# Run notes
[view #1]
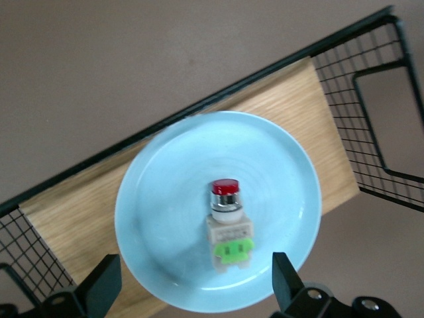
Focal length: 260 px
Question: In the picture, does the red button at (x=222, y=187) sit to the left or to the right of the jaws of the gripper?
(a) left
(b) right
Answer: b

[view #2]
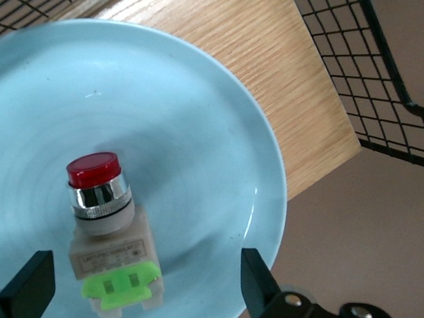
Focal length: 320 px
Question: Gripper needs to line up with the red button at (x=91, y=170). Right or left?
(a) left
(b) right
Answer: a

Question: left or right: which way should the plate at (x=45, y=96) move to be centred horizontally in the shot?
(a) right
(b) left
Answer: a

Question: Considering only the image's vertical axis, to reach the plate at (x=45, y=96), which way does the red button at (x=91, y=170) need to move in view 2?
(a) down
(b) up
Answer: b

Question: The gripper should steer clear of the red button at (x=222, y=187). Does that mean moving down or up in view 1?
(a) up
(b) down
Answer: b

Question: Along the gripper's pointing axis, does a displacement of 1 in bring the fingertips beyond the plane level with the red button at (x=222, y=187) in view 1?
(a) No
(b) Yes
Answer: a

